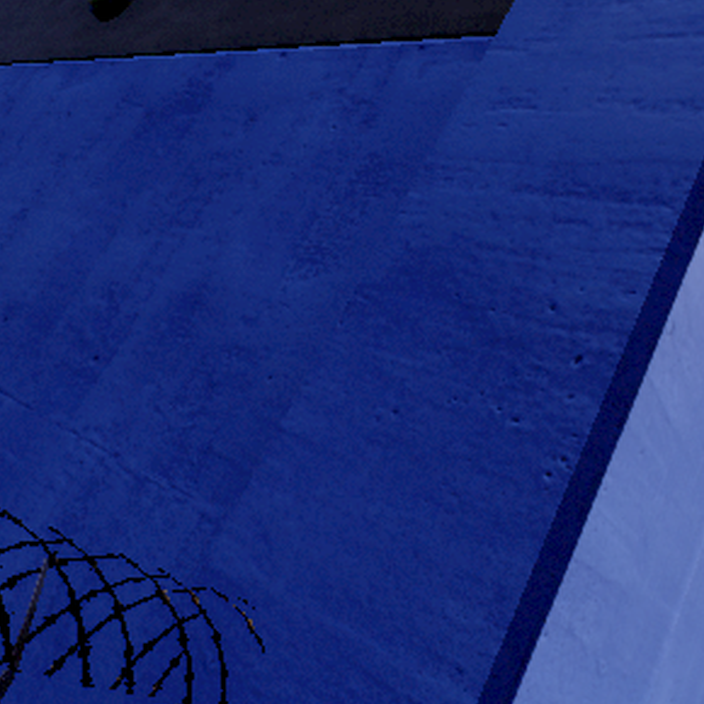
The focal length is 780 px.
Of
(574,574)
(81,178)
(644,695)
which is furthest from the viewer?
(81,178)

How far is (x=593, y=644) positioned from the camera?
6.23ft

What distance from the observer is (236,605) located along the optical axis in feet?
6.87

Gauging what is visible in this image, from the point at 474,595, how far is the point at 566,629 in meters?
0.23

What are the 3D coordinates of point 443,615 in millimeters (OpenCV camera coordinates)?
(211, 584, 1760)

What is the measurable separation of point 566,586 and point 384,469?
54cm

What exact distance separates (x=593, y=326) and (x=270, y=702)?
1.19 metres

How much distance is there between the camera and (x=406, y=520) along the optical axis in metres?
1.93

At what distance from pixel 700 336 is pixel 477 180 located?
804 mm

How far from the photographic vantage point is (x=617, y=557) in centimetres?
190

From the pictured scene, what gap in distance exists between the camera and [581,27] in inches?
95.4

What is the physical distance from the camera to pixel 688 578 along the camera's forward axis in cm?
236

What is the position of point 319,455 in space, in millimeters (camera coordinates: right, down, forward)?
(-82, 281, 2181)

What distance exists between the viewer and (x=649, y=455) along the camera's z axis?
1.92 metres

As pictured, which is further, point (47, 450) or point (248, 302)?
point (47, 450)

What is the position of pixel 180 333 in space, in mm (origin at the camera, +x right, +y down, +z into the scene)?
(-776, -93, 3663)

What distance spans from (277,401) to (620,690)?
1592 millimetres

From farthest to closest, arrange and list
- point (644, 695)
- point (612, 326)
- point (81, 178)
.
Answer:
point (81, 178), point (644, 695), point (612, 326)

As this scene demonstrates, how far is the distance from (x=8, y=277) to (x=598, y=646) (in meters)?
4.18

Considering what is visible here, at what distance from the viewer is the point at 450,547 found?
1.83 m

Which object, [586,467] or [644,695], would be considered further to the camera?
[644,695]

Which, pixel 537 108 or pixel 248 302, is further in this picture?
pixel 248 302

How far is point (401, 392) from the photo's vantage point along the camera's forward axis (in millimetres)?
2124
